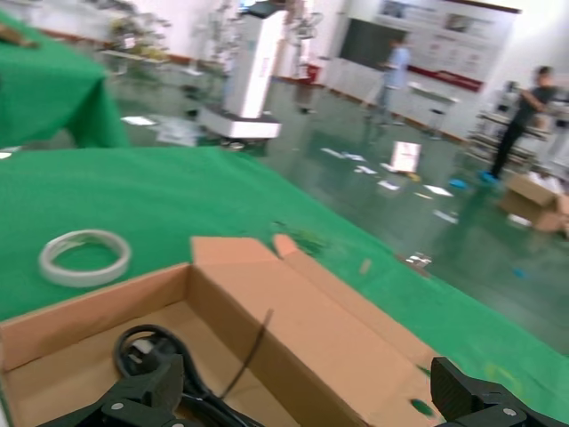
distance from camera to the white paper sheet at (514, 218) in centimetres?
357

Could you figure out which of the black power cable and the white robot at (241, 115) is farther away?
white robot

